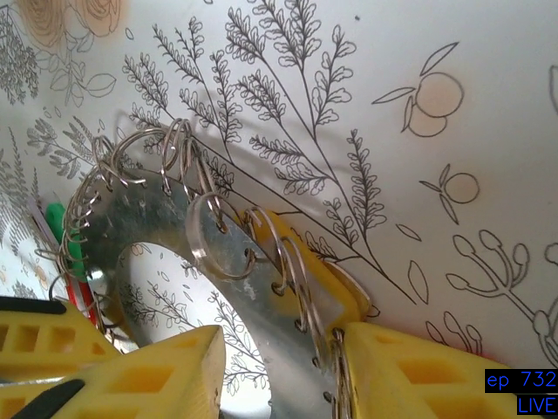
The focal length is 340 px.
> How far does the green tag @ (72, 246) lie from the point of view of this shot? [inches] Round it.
7in.
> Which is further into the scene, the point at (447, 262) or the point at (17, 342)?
The point at (17, 342).
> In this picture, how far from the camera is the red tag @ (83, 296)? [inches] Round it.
7in.
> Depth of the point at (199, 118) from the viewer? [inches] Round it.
4in.
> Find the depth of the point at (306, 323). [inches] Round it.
4in.
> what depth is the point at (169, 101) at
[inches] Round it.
5in.
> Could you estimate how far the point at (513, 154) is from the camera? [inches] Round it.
3in.
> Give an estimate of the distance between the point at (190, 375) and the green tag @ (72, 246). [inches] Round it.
6in.
